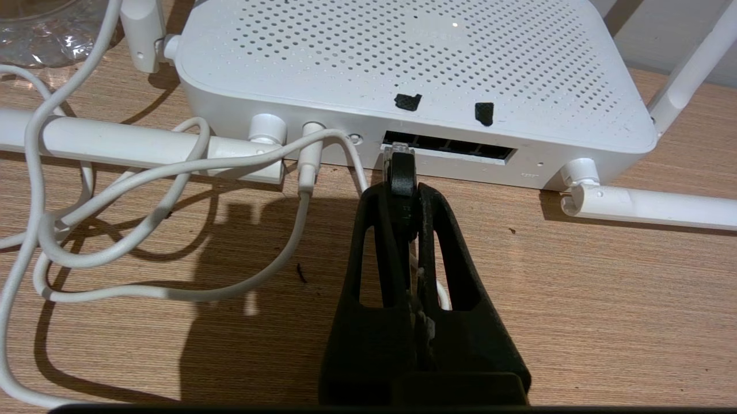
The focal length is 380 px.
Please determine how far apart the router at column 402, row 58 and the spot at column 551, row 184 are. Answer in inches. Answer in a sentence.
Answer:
The distance of the router at column 402, row 58 from the spot at column 551, row 184 is about 3.7 in.
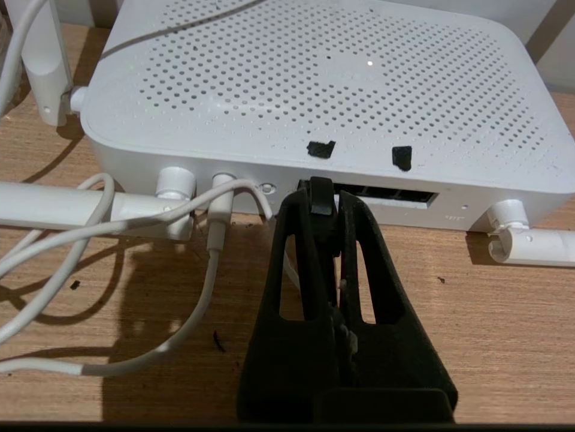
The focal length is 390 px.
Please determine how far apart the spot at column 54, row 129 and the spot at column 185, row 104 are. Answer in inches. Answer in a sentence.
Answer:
The distance of the spot at column 54, row 129 from the spot at column 185, row 104 is about 3.1 in.
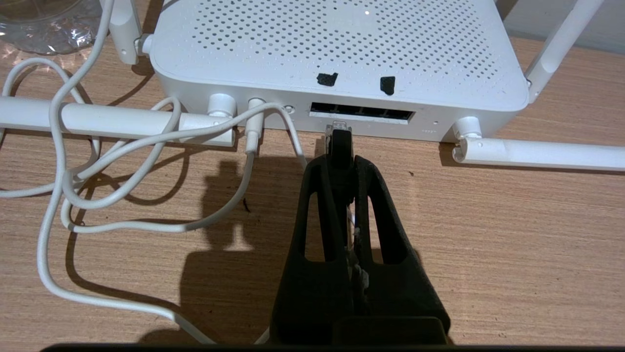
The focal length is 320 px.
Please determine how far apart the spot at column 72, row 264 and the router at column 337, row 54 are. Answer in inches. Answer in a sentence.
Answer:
The distance of the spot at column 72, row 264 from the router at column 337, row 54 is about 6.6 in.
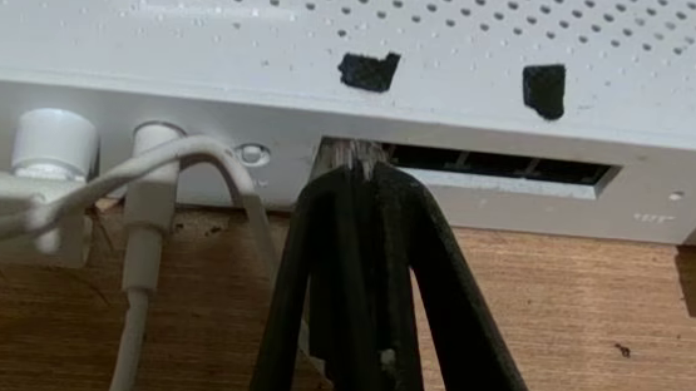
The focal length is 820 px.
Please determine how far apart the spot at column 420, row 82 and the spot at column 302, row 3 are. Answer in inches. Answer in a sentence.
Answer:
The distance of the spot at column 420, row 82 from the spot at column 302, row 3 is about 1.0 in.
